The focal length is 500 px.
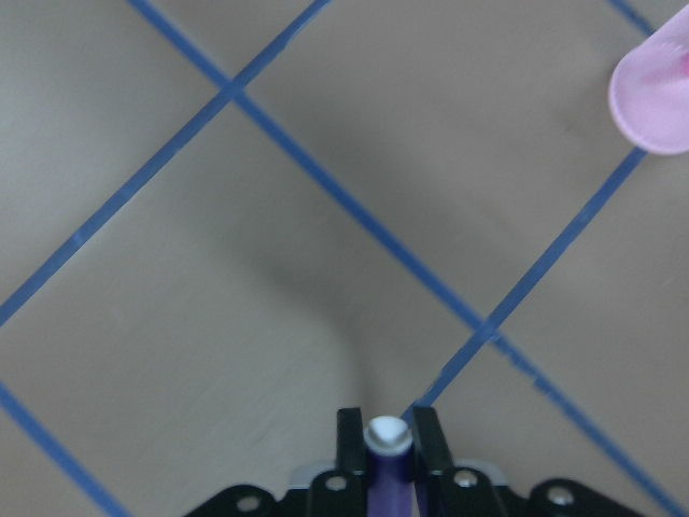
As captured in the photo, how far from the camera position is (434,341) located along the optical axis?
1.096ft

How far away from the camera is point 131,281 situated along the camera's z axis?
1.076 feet

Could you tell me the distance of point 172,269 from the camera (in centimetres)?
33.0

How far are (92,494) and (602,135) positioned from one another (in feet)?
1.37

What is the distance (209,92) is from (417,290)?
198 mm

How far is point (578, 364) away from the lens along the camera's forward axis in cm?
33.8

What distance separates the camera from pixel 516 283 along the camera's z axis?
1.121 feet

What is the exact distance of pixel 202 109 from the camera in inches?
13.55

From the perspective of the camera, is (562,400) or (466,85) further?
(466,85)

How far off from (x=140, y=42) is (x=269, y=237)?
16.5 centimetres

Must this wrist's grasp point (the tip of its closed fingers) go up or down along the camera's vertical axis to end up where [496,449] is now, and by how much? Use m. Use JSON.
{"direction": "down", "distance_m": 0.067}

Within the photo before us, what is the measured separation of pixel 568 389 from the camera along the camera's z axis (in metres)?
0.34

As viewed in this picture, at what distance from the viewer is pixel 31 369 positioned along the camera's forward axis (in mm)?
319

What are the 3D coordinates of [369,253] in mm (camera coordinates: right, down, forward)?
(15, -5, 339)

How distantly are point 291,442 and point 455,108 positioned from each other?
0.25 m

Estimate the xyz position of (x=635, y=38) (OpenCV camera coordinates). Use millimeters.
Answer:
(212, -164, 366)

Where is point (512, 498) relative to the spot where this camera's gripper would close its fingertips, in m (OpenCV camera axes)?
(0.023, -0.007, -0.055)

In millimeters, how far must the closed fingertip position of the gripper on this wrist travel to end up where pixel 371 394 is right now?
171

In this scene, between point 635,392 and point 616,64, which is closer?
point 635,392

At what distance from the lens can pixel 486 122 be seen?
35.4 cm

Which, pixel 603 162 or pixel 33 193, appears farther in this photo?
pixel 603 162

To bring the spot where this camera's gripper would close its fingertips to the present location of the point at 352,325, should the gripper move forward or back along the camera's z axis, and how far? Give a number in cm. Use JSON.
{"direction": "forward", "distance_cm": 17.2}

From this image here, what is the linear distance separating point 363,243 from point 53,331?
20.9 cm

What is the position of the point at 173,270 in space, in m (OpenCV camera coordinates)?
(-0.115, 0.007, 0.330)

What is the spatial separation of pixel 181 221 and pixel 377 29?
7.61 inches
